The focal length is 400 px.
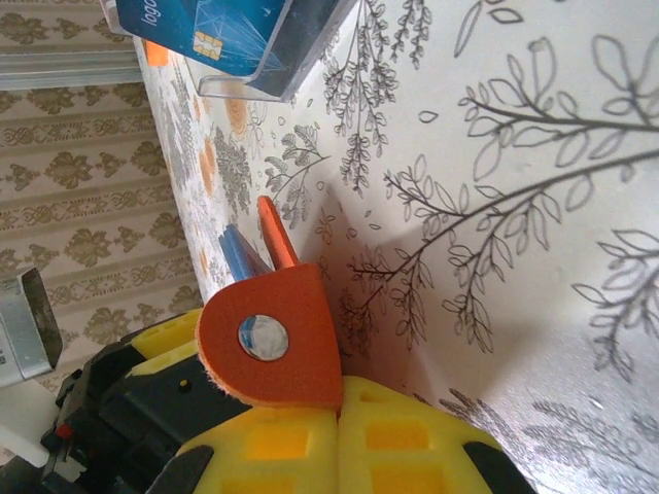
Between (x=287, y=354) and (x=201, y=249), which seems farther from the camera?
(x=201, y=249)

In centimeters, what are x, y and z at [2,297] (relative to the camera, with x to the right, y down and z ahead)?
(-12.9, 2.0, 15.5)

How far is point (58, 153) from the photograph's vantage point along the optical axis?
698 millimetres

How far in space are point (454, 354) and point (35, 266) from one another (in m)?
0.764

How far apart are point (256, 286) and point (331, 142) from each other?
5.7 cm

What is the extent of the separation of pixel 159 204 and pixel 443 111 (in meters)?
0.751

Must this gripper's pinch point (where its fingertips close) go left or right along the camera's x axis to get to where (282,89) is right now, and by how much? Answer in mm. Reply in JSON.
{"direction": "left", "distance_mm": 18}

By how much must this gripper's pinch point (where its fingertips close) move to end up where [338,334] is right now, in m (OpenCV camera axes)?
(0.001, -0.001, 0.065)

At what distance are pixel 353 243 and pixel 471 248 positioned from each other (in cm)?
5.1

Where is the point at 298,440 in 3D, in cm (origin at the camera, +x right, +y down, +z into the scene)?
(-0.6, 3.5, 7.1)

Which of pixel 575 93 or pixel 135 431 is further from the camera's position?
pixel 135 431

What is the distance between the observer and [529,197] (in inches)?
2.60

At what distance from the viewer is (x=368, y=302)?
12.8 cm

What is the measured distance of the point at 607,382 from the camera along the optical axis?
62 millimetres

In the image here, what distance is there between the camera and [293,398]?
2.97 inches

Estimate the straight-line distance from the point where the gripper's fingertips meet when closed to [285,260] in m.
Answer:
0.041

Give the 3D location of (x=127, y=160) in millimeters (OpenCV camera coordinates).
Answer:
(-380, -160, 739)

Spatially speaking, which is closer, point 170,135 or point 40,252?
point 170,135

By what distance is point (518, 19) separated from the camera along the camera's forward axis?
0.198 ft

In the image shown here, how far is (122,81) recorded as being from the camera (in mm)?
750

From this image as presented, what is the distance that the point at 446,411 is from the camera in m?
0.103

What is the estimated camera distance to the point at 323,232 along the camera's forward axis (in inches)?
5.78

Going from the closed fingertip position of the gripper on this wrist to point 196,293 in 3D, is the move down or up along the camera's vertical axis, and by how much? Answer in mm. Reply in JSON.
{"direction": "down", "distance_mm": 51}

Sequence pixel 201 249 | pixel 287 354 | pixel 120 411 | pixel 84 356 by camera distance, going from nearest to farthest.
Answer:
1. pixel 287 354
2. pixel 120 411
3. pixel 201 249
4. pixel 84 356

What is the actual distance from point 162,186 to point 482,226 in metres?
0.769

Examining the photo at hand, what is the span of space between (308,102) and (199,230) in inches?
15.16

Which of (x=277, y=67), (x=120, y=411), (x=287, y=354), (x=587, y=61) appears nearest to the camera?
(x=587, y=61)
